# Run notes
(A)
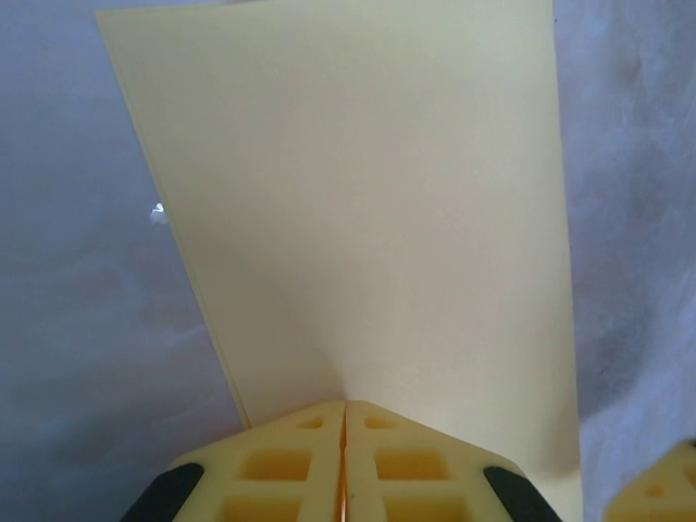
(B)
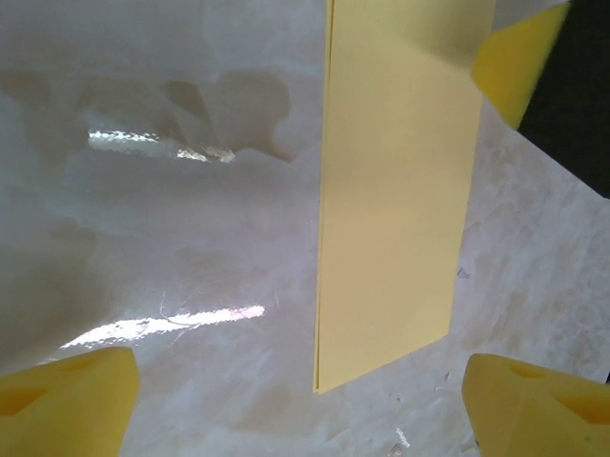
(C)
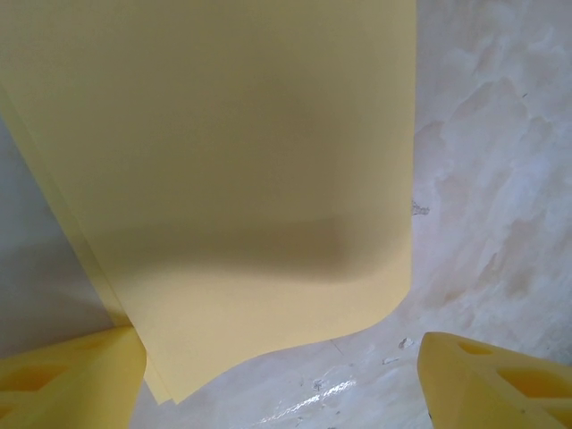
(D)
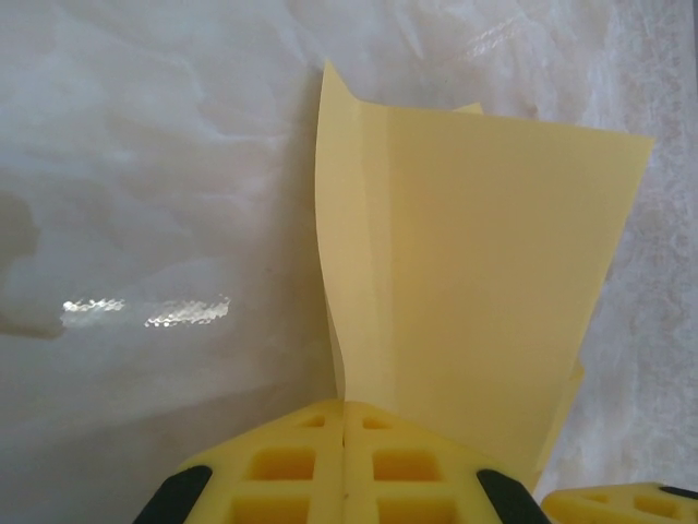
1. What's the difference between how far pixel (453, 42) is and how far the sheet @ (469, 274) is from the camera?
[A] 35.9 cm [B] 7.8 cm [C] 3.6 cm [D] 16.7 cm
[C]
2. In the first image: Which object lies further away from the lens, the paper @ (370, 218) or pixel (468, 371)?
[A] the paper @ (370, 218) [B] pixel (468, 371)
[B]
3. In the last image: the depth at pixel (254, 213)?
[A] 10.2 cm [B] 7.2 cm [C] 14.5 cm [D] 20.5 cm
[A]
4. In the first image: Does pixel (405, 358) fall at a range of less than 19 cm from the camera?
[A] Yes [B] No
[A]
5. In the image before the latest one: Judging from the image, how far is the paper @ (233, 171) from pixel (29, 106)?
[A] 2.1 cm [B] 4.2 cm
[B]
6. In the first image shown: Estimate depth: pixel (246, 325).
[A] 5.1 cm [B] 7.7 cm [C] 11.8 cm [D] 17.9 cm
[B]
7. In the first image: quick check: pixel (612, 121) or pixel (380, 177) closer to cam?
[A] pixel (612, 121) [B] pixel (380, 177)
[B]
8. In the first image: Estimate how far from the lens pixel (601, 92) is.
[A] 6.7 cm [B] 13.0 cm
[B]
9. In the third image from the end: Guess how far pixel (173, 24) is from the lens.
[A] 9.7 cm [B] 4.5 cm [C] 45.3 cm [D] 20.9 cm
[A]
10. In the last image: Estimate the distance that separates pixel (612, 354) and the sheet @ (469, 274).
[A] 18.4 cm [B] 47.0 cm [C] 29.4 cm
[A]
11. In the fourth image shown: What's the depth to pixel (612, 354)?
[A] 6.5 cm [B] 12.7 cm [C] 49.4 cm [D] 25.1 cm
[D]
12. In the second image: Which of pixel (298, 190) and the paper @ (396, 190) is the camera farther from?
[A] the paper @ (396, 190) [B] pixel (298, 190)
[A]
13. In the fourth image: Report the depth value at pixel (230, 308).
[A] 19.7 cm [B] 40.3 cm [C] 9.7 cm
[C]
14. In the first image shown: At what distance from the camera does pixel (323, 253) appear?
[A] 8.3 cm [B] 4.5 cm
[A]
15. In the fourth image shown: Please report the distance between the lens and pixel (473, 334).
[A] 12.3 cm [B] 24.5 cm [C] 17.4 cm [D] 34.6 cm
[A]
